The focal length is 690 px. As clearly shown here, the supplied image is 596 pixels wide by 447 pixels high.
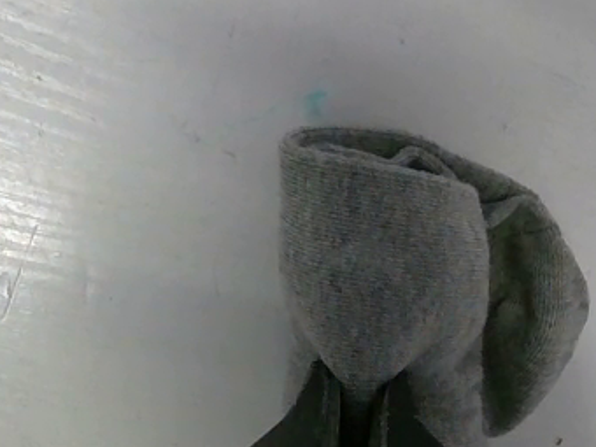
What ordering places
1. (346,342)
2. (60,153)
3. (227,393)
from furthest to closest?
(227,393), (60,153), (346,342)

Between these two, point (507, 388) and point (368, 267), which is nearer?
point (368, 267)

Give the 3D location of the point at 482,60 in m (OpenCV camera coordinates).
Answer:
(0.044, -0.039, 0.165)

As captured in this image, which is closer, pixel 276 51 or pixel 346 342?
pixel 346 342

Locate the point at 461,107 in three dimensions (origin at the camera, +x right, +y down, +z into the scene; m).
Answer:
(0.040, -0.028, 0.167)

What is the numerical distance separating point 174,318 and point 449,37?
9.4 cm

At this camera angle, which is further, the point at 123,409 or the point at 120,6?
the point at 123,409

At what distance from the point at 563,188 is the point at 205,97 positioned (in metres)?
0.09

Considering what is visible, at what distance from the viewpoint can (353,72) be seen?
0.16 meters

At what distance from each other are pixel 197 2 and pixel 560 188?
0.328 feet

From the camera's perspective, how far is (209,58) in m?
0.16

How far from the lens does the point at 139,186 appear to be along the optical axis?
0.531 feet

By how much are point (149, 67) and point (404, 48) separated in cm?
5.6

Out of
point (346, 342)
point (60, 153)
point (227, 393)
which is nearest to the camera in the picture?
point (346, 342)

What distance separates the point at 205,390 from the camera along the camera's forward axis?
0.586 ft

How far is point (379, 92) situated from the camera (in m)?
0.16

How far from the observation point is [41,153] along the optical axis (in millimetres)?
157

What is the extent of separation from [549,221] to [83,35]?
0.366 ft

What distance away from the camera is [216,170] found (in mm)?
163

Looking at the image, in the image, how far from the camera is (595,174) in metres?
0.18

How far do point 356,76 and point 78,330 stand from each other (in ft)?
0.29

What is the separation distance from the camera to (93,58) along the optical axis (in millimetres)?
153

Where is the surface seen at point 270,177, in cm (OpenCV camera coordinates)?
(-0.6, -1.0, 16.5)
